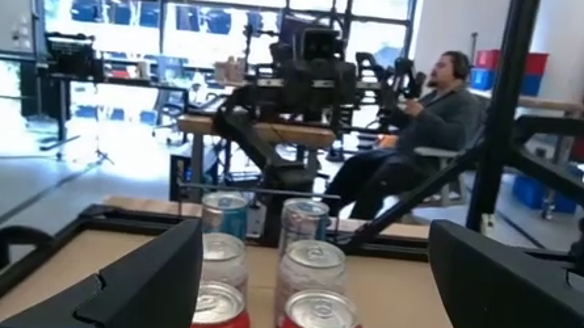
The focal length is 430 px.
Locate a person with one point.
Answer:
(429, 122)

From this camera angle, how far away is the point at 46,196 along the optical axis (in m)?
2.984

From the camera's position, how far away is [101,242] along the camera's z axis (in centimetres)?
73.2

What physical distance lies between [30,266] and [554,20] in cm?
464.6

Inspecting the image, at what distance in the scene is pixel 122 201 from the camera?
916 mm

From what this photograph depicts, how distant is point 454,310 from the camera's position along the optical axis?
0.094 metres

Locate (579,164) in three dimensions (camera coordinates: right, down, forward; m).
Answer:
(2.543, 0.006, 3.820)

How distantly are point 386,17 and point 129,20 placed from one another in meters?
2.742

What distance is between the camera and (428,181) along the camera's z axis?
0.764 meters

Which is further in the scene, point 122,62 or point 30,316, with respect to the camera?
point 122,62

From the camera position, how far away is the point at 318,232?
0.477 m

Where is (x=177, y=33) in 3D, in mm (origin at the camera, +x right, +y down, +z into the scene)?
(-1217, -1387, 4470)

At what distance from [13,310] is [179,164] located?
6.732ft

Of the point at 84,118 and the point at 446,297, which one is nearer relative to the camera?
the point at 446,297

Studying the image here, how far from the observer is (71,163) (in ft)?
12.425

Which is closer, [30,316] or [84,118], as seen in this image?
[30,316]

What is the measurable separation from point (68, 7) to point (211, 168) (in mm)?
3074

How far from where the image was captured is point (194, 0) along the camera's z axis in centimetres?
441.4
